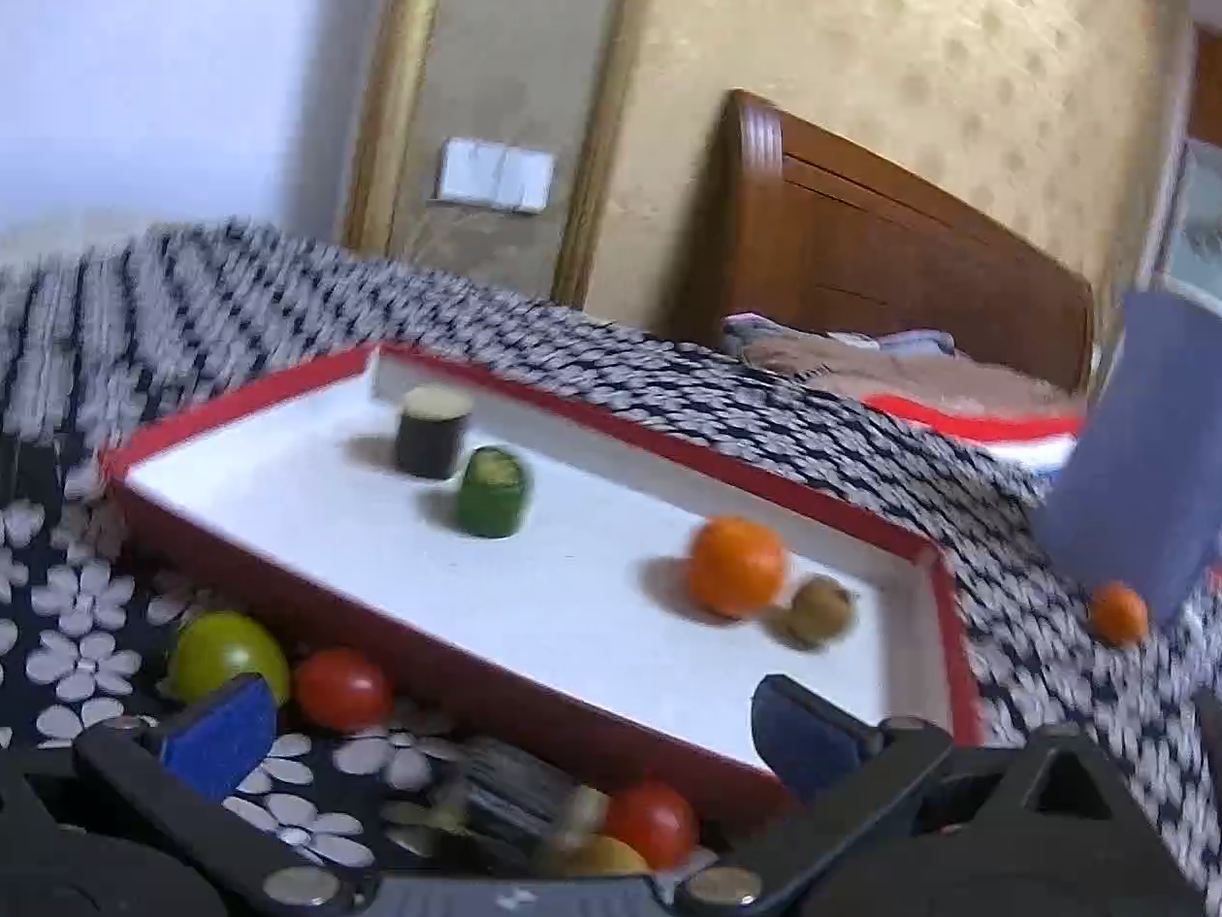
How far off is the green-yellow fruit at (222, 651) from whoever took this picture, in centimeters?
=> ~18.9 centimeters
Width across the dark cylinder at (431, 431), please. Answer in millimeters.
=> ~31 millimeters
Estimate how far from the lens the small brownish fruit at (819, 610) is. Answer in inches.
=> ~10.6 inches
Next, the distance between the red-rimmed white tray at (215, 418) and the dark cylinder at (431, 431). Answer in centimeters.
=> ~9.6 centimeters
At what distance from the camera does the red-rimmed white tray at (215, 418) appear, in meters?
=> ~0.294 meters
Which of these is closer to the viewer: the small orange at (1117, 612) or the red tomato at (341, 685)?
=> The red tomato
